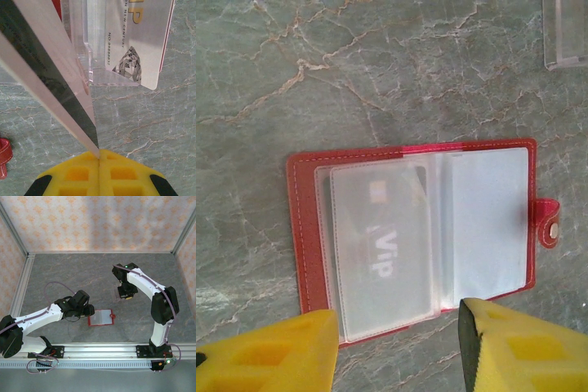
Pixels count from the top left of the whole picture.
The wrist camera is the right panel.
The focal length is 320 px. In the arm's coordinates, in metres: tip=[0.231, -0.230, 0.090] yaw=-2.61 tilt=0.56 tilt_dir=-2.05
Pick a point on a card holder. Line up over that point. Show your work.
Card holder: at (304, 237)
Where the gripper would land: (329, 247)
Gap right in the picture ≈ -0.012 m
Gap up in the picture ≈ 0.006 m
Picture right, in the arm's axes = (cos(yaw), sin(yaw)) = (cos(-2.61), sin(-2.61)) = (-0.862, -0.507)
Picture up, in the arm's axes = (-sin(yaw), cos(yaw)) = (0.507, -0.862)
Move = gap right * picture right + gap up * picture up = -0.012 * (-0.862, -0.507) + 0.006 * (0.507, -0.862) = (0.013, 0.001) m
New position = tip + move = (0.231, -0.230) + (0.013, 0.001) = (0.244, -0.229) m
Distance to move = sqrt(0.013^2 + 0.001^2) = 0.013 m
Lined up before moving (within 0.02 m)? 0.013 < 0.02, so yes
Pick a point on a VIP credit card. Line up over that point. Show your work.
VIP credit card: at (381, 245)
Where the gripper would land: (329, 247)
Gap right in the picture ≈ 0.027 m
Gap up in the picture ≈ -0.003 m
Picture right, in the arm's axes = (cos(yaw), sin(yaw)) = (cos(-2.61), sin(-2.61)) = (-0.862, -0.507)
Picture up, in the arm's axes = (-sin(yaw), cos(yaw)) = (0.507, -0.862)
Move = gap right * picture right + gap up * picture up = 0.027 * (-0.862, -0.507) + (-0.003) * (0.507, -0.862) = (-0.025, -0.011) m
New position = tip + move = (0.231, -0.230) + (-0.025, -0.011) = (0.206, -0.241) m
Distance to move = sqrt((-0.025)^2 + (-0.011)^2) = 0.027 m
Lined up before moving (within 0.02 m)? 0.027 >= 0.02, so no
